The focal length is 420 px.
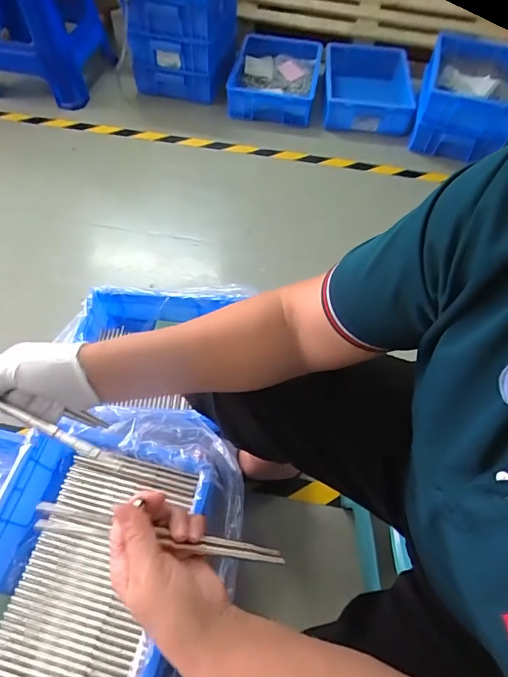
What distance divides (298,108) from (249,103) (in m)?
0.167

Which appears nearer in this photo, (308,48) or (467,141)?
(467,141)

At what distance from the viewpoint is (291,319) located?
0.400 meters

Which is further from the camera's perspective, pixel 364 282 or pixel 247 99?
pixel 247 99

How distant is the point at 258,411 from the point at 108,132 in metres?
1.365

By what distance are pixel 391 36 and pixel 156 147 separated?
926 millimetres

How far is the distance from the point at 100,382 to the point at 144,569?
0.530 feet

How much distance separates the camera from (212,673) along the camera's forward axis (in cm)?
28.5

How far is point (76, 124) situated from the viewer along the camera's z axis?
146.9cm

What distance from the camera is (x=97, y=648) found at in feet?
1.895

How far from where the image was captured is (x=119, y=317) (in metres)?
1.026

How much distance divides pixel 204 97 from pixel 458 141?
888 millimetres

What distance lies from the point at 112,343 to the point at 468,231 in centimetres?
30.6

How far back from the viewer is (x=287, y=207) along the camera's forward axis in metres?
1.300

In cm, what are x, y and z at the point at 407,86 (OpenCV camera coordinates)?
(53.3, -87.1, 144.0)

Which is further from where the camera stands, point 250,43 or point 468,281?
point 250,43

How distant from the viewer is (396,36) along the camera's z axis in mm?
1440

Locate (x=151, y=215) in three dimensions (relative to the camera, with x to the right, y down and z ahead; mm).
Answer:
(-298, -357, 1202)

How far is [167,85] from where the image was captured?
1535 millimetres

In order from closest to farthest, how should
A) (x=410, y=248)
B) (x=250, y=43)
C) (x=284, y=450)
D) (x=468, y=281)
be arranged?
(x=468, y=281) → (x=410, y=248) → (x=284, y=450) → (x=250, y=43)

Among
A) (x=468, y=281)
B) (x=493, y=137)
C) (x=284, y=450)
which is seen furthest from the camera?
(x=493, y=137)

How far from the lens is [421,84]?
1.459 m

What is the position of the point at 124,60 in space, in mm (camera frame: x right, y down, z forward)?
(-451, -969, 1450)
